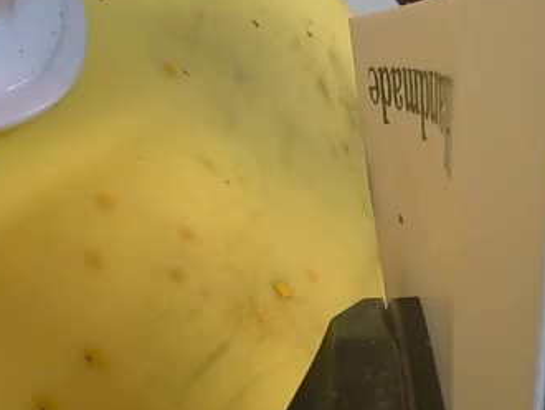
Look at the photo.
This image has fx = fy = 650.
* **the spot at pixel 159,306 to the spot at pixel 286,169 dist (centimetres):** 9.9
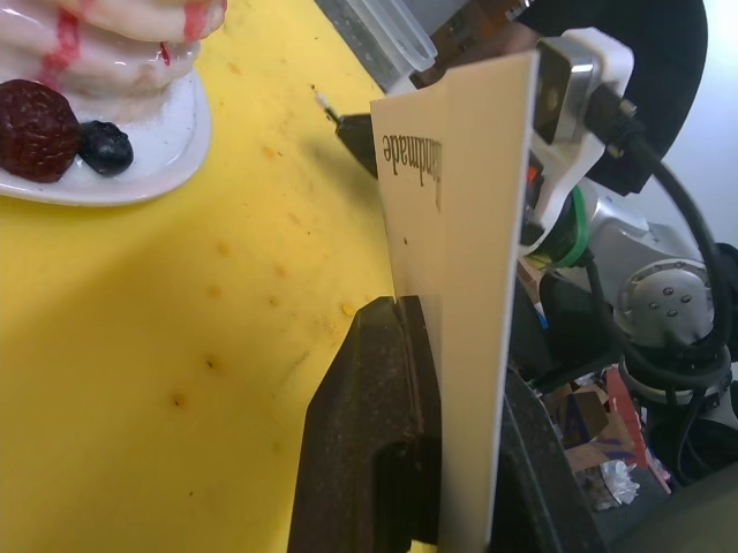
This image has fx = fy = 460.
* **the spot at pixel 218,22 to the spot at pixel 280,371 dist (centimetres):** 10.8
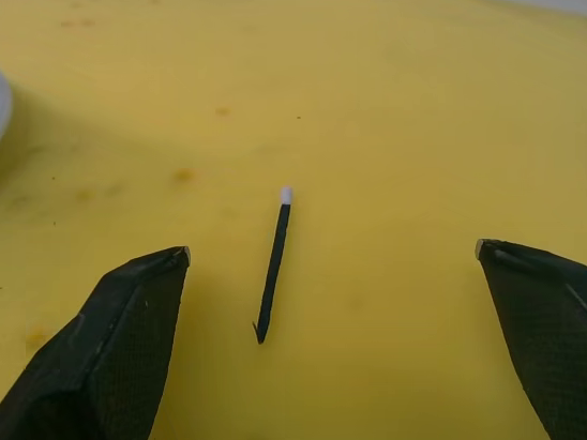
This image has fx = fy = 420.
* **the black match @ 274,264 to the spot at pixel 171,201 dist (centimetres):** 4.4
